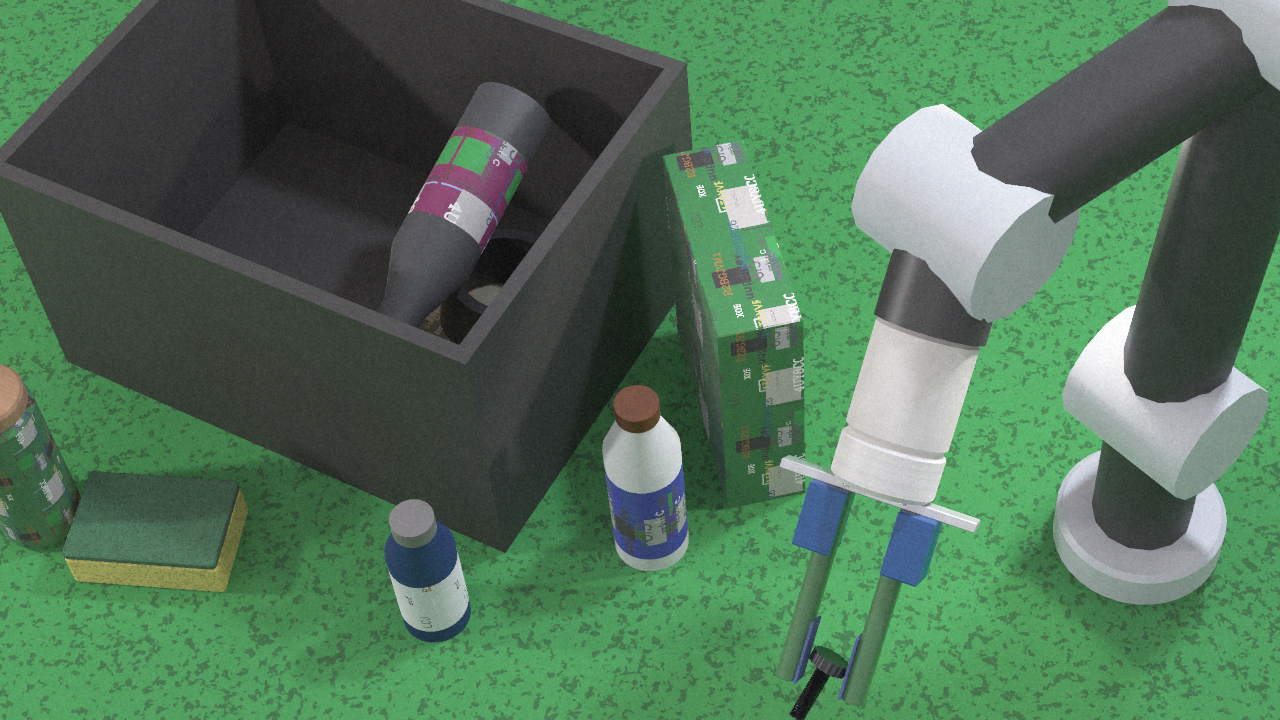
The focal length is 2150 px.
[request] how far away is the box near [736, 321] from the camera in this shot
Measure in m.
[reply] Around 1.40 m
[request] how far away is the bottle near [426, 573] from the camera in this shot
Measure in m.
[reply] Around 1.43 m
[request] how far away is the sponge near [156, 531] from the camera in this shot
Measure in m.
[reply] Around 1.52 m
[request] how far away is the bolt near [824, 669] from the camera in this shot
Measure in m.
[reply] Around 1.27 m
